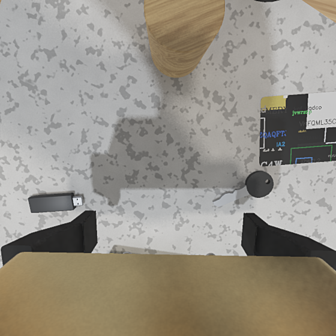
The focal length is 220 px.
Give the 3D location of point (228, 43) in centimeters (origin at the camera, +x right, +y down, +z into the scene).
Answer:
(4.3, -9.0, 15.7)

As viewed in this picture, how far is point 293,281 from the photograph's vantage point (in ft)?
0.231

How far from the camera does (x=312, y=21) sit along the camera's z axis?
156 millimetres

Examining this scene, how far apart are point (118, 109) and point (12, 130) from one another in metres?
0.082

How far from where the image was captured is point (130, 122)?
6.60 inches

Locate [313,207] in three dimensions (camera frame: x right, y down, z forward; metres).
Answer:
(0.124, 0.034, 0.187)

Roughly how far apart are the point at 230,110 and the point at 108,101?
0.093 metres

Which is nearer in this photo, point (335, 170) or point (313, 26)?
point (313, 26)

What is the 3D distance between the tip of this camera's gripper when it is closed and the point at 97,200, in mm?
71

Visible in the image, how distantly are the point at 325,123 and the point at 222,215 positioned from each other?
0.108 m

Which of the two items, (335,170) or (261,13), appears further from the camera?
(335,170)

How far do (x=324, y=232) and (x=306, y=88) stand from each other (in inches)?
4.88

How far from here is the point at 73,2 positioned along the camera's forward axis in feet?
0.491

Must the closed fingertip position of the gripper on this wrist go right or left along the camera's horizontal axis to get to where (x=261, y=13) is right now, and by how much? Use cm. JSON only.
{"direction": "right", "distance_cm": 6.5}

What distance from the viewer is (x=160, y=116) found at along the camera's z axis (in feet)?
0.549

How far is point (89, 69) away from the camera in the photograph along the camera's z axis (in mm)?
159

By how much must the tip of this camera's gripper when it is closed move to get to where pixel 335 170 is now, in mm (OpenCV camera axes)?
(137, -38, 35)

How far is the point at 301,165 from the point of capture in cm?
17.8

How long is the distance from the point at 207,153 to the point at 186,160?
0.017m

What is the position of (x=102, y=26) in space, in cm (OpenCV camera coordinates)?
(-4.6, -9.9, 15.3)

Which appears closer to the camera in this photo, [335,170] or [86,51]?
[86,51]

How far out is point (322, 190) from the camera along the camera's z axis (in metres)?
0.183

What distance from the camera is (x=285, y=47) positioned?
0.521ft

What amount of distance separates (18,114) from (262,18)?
191 mm
